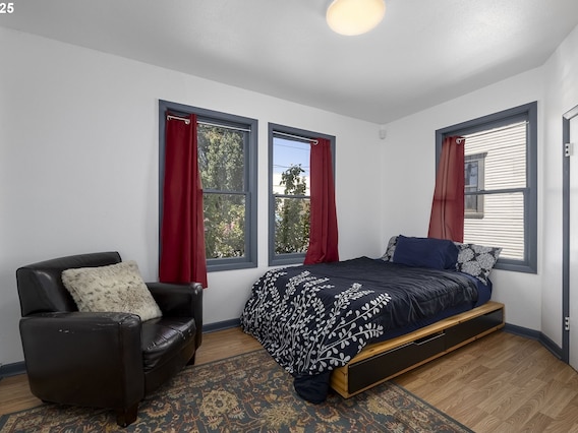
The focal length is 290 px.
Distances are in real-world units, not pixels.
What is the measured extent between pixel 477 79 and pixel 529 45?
2.06ft

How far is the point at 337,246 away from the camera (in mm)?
3845

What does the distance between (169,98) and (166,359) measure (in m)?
2.31

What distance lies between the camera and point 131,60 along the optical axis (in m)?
2.69

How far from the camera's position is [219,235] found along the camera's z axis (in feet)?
10.6

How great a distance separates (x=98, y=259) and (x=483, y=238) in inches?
154

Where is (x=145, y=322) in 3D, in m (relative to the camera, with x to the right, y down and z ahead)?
(-1.02, 0.75, 2.09)

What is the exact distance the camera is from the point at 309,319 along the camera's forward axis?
7.18 ft

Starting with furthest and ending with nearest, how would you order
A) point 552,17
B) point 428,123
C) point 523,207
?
point 428,123
point 523,207
point 552,17

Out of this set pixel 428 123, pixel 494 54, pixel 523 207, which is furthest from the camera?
pixel 428 123

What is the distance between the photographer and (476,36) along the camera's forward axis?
2.28m

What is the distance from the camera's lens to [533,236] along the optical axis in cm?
286

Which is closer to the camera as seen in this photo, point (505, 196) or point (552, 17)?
point (552, 17)

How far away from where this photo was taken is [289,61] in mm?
2674

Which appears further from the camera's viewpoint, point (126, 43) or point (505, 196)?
point (505, 196)

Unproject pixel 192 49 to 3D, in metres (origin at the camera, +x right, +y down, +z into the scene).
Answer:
(-0.82, -1.43, 2.51)

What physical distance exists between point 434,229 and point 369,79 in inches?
76.8

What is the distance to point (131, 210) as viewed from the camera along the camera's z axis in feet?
8.73

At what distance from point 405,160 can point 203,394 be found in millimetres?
3690

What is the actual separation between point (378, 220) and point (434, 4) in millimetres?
2934

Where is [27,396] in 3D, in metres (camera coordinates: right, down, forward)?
(-1.71, 1.19, 1.95)

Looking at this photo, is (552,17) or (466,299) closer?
(552,17)

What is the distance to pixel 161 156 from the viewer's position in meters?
2.79
